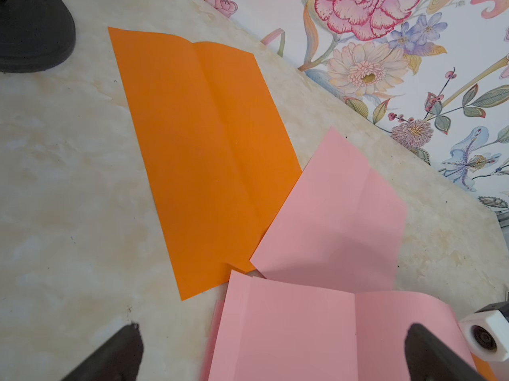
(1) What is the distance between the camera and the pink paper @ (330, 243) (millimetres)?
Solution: Roughly 363 millimetres.
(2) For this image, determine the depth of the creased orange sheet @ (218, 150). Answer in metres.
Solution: It's about 0.323 metres away.
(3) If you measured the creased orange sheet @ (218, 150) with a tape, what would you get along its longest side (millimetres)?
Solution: 293 millimetres end to end.
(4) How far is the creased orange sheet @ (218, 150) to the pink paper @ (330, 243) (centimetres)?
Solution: Around 18.6 centimetres, point to point.
